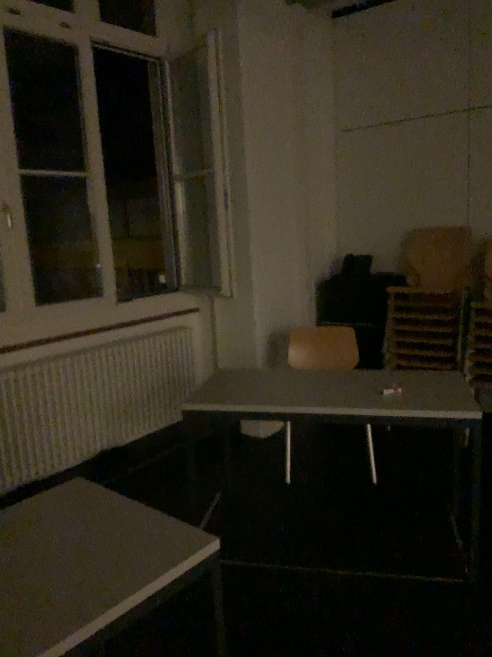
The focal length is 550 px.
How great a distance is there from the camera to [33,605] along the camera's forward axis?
1.11 m

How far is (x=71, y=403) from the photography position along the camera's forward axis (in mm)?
3080

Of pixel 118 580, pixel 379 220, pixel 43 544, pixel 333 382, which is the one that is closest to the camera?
pixel 118 580

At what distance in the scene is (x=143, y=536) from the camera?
1344mm

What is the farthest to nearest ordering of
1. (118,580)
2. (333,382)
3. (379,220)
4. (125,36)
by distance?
(379,220), (125,36), (333,382), (118,580)

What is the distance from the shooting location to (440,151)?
382 cm

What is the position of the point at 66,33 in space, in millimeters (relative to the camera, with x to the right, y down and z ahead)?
(-995, -1605, 3082)

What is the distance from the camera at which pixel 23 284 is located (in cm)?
298

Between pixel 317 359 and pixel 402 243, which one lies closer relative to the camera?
pixel 317 359

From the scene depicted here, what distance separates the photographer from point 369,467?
3.07 meters

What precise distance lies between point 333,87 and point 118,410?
288 centimetres

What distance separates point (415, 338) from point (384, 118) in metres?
1.66

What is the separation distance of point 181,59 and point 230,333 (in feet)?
6.07

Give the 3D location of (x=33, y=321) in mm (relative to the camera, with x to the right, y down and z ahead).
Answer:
(-1160, -3, 3027)

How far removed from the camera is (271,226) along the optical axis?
152 inches

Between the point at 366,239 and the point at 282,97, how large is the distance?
123 centimetres

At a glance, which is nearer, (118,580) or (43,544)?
(118,580)

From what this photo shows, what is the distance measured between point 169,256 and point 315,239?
117 cm

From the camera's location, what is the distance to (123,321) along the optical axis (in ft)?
11.5

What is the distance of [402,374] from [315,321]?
1.55 m

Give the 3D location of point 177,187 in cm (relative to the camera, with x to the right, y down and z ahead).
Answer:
(-46, -91, 376)

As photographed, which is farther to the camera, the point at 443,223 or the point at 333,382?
the point at 443,223

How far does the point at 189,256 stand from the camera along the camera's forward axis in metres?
3.80
